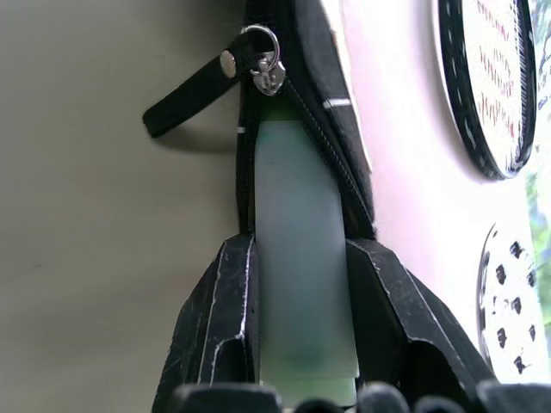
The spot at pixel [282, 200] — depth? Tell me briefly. The spot at pixel [282, 200] lies at roughly 0.088 metres from the camera.
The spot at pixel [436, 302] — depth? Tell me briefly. The spot at pixel [436, 302] lies at roughly 0.065 metres from the camera.
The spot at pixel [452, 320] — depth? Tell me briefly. The spot at pixel [452, 320] lies at roughly 0.062 metres from the camera.
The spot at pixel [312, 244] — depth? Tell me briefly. The spot at pixel [312, 244] lies at roughly 0.085 metres from the camera.
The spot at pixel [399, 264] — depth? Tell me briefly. The spot at pixel [399, 264] lies at roughly 0.074 metres from the camera.
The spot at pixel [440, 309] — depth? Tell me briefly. The spot at pixel [440, 309] lies at roughly 0.064 metres from the camera.
